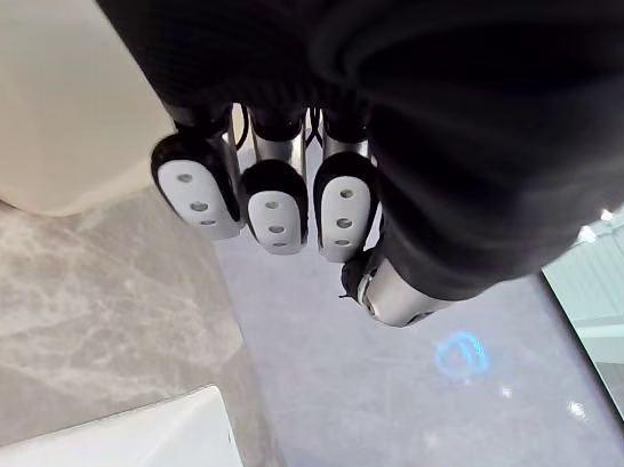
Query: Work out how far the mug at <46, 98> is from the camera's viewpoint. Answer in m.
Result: 0.153 meters
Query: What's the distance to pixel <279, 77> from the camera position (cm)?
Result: 6.5 centimeters
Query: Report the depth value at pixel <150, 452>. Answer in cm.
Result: 16.7 centimeters
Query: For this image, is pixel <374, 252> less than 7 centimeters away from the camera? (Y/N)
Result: N
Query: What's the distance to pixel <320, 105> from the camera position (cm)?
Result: 7.2 centimeters
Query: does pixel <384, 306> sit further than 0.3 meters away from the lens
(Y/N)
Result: N
